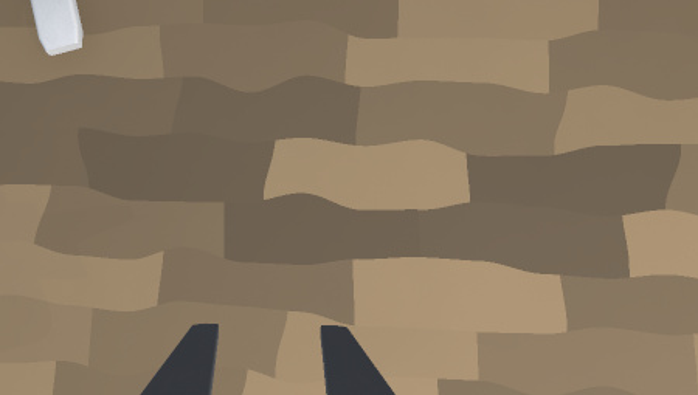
Operator: Estimate the distance from the camera to point (400,344). I need it in millimetres. Leave out the unit.
Robot: 246
Operator: Could you estimate how far point (587,182) is from the camera in millimetres? Leave out the unit.
Robot: 257
Operator: Compute the depth of point (639,25) in camera coordinates. I need it in millimetres. Leave out the unit.
Robot: 264
Operator: Give me the range from the camera to point (407,330). I need it in millimetres. Leave out the unit.
Robot: 247
Operator: Depth to point (546,177), please. I need it in millimetres. Leave out the unit.
Robot: 256
Operator: What's the range from the camera to point (2,243) in millimetres? Leave out the unit.
Robot: 238
Operator: How far into the scene is point (307,24), counting from the camera in millimetres? Leave out the unit.
Robot: 255
Operator: distance between point (307,24) and point (639,25) in millimetres? Leave out the unit.
Robot: 128
